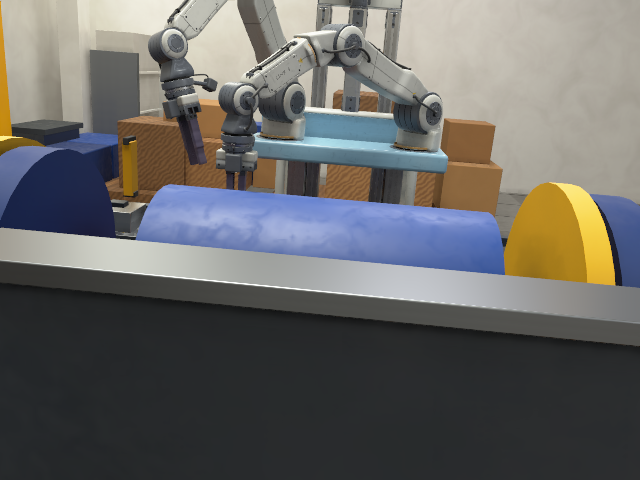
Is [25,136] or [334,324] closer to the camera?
[334,324]

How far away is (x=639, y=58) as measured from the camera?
6371mm

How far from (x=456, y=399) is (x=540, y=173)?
272.48 inches

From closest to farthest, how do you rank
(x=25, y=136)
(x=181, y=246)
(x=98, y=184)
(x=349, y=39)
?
1. (x=181, y=246)
2. (x=98, y=184)
3. (x=349, y=39)
4. (x=25, y=136)

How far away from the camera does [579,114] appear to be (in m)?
6.593

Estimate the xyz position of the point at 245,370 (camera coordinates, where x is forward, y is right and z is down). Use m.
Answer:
(0.463, -0.061, 0.107)

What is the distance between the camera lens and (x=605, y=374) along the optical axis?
439 millimetres

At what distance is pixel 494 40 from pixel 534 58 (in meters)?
0.504

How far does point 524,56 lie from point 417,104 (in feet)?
18.685

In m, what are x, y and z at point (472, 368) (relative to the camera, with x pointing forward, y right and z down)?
(0.446, 0.120, 0.101)

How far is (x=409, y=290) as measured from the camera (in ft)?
1.449

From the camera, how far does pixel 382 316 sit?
0.429 metres

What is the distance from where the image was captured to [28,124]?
5.209 meters

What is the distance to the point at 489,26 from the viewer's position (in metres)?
6.398

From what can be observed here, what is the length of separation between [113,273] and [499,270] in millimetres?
409

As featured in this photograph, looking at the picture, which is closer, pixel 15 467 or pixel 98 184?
pixel 15 467

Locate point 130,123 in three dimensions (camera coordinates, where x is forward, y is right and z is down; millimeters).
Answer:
(4962, -1663, -1023)

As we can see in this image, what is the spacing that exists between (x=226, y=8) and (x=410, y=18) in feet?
6.975

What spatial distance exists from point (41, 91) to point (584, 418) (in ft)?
21.900

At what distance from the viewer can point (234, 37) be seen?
6648 millimetres

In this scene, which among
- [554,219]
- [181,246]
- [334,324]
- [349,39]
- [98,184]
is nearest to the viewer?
[334,324]

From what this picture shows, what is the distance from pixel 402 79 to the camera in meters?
1.403

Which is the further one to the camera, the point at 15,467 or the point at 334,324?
the point at 15,467
